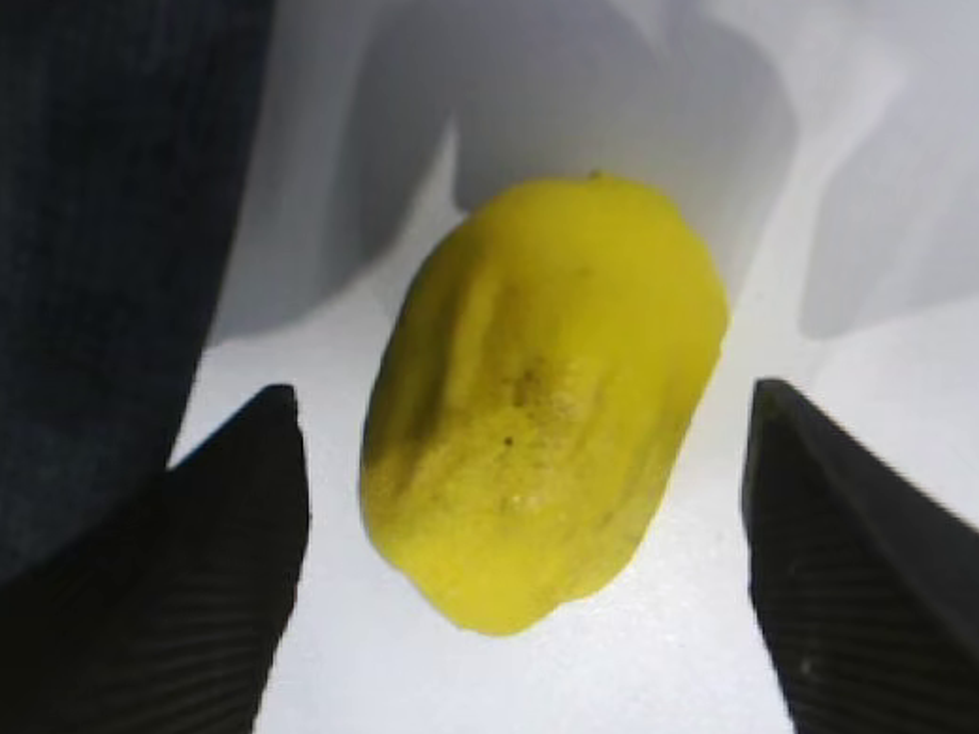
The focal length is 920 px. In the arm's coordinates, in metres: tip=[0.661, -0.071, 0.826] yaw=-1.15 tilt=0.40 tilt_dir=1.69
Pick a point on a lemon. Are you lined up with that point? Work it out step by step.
Lemon: at (541, 426)
Going straight down, the gripper lands at: (518, 445)
Offset right in the image ≈ 0.004 m
Offset up in the image ≈ 0.006 m
Image right, in the arm's axes = (cos(yaw), sin(yaw)) = (cos(-1.15), sin(-1.15)) = (0.408, -0.913)
Image up, in the arm's axes = (-sin(yaw), cos(yaw)) = (0.913, 0.408)
Move = offset right × image right + offset up × image up = 0.004 × (0.408, -0.913) + 0.006 × (0.913, 0.408) = (0.007, -0.001) m
Goal = tip + move = (0.661, -0.071) + (0.007, -0.001) = (0.668, -0.072) m
Distance to move = √(0.007² + (-0.001)²) = 0.007 m
Lined up (within 0.02 m)? 0.007 < 0.02, so yes
